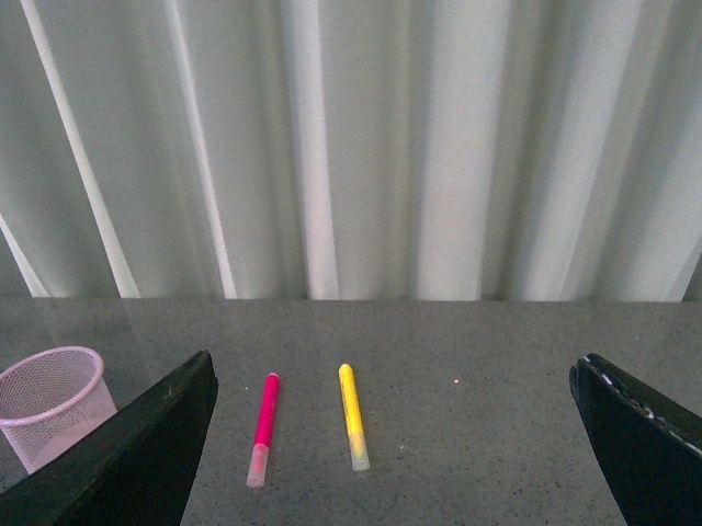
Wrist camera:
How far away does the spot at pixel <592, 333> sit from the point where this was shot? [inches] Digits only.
22.2
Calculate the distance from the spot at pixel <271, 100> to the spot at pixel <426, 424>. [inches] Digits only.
16.8
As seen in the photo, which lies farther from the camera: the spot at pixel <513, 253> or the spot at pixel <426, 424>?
spot at pixel <513, 253>
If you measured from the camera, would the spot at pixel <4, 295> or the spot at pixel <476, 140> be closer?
spot at pixel <476, 140>
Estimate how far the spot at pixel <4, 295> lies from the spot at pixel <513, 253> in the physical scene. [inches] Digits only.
31.7
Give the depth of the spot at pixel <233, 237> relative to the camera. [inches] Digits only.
23.9
